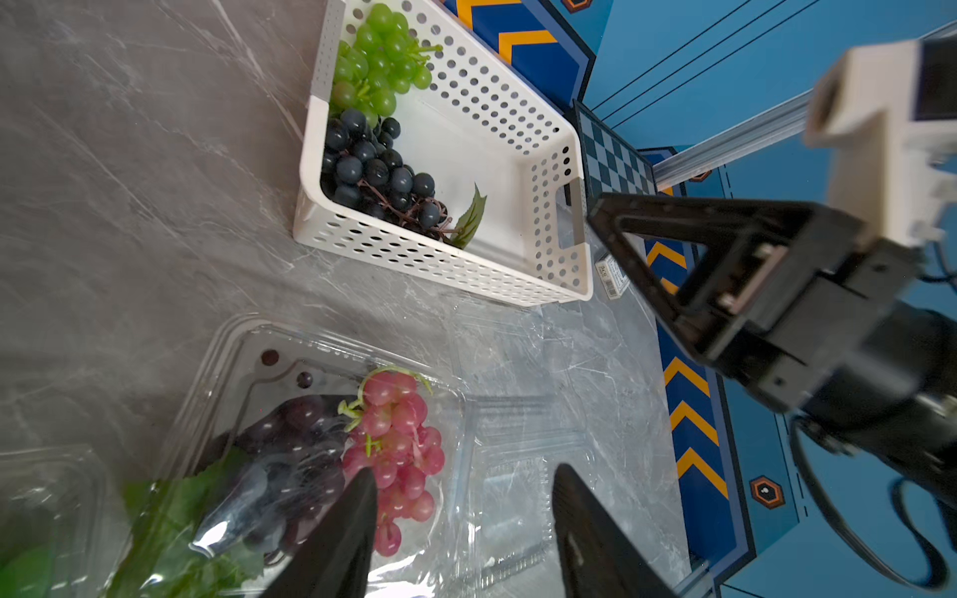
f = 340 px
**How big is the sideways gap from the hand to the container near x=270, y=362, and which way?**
9.6 cm to the left.

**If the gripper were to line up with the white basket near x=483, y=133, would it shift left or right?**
Right.

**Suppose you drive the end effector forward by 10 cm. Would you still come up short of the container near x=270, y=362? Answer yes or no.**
No.

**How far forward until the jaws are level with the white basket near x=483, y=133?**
About 38.6 cm.

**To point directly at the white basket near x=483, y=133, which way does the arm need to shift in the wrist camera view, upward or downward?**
Up.

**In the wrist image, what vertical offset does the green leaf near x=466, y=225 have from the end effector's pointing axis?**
0.5 cm up.

